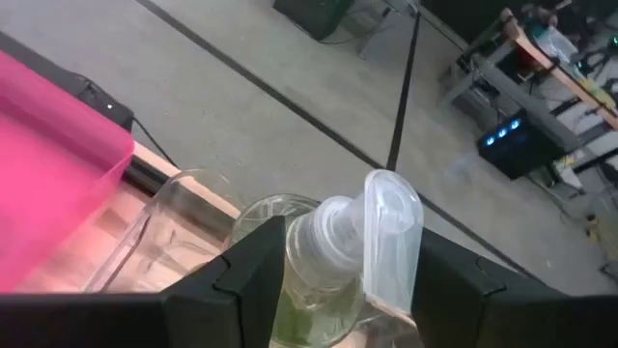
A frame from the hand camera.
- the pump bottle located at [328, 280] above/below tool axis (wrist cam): 1 centimetre down
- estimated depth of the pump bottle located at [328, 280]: 10 centimetres
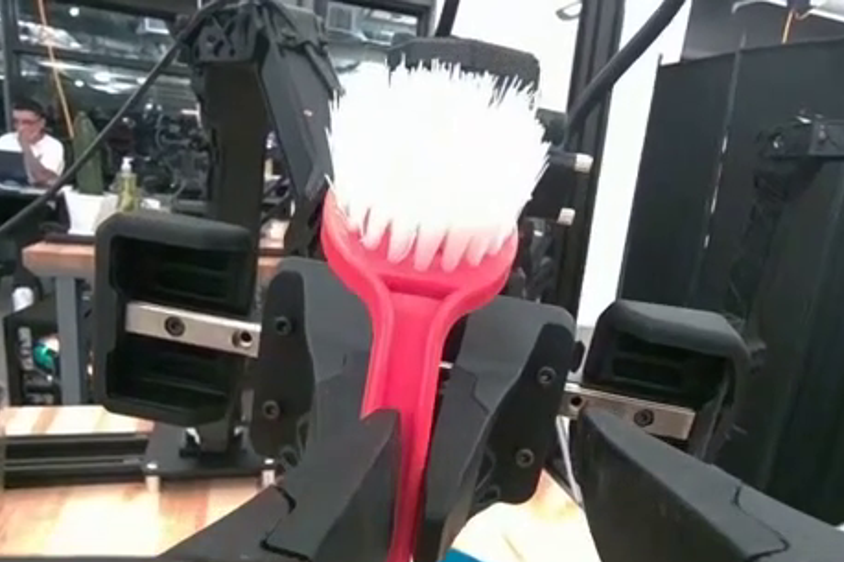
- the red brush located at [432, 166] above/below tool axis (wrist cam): 5 centimetres up
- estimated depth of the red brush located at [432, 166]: 12 centimetres
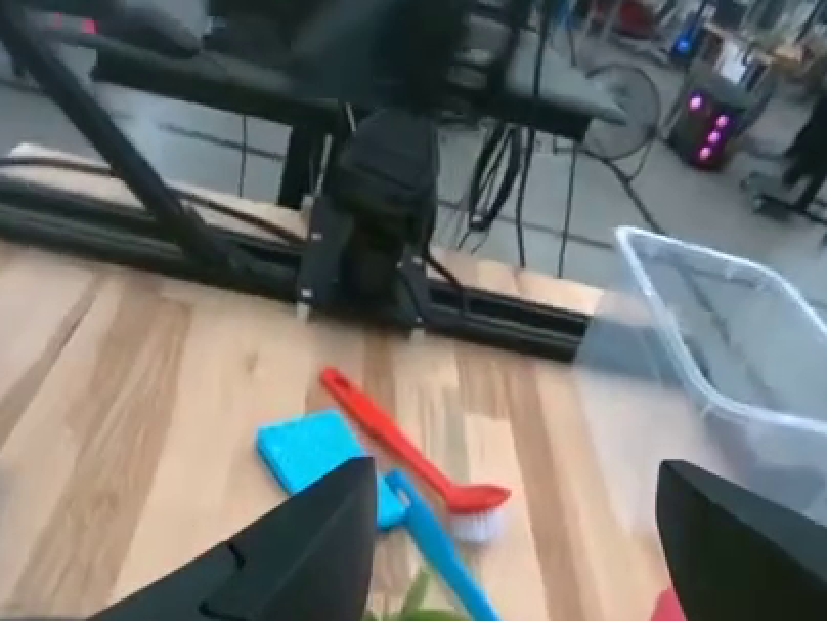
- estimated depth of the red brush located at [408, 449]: 50 centimetres
